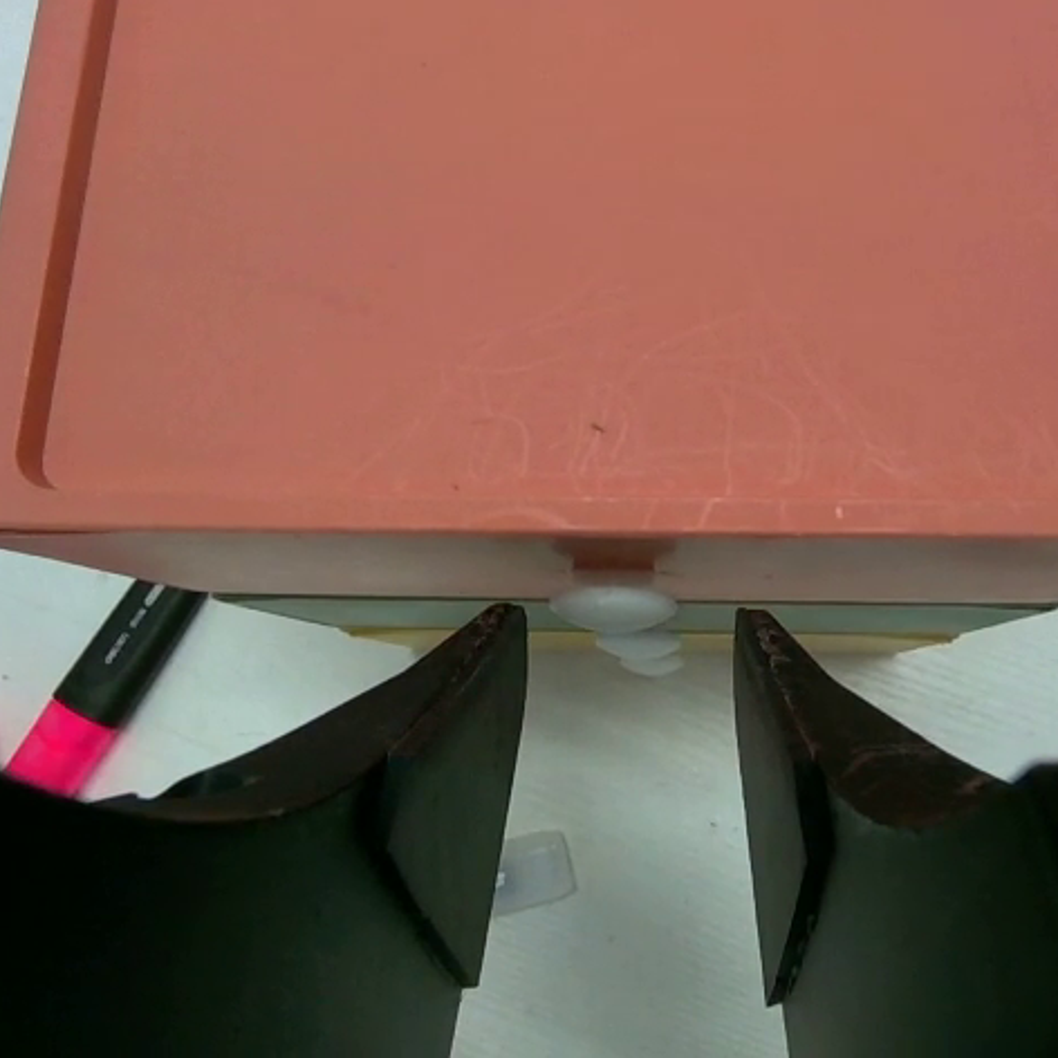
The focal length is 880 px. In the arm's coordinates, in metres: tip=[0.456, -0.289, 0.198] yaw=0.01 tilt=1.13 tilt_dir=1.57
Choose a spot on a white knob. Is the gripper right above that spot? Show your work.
White knob: at (617, 604)
Going straight down, the gripper lands at: (626, 627)
Offset right in the image ≈ -0.001 m
Offset up in the image ≈ 0.003 m
Image right, in the arm's axes = (cos(yaw), sin(yaw)) = (cos(0.01), sin(0.01)) = (1.000, 0.010)
Image up, in the arm's axes = (-sin(yaw), cos(yaw)) = (-0.010, 1.000)
Move = offset right * image right + offset up * image up = -0.001 * (1.000, 0.010) + 0.003 * (-0.010, 1.000) = (-0.001, 0.003) m
New position = tip + move = (0.456, -0.289) + (-0.001, 0.003) = (0.455, -0.286) m
Length of the move = sqrt((-0.001)^2 + 0.003^2) = 0.003 m
Lined up (within 0.02 m)? 0.003 < 0.02, so yes
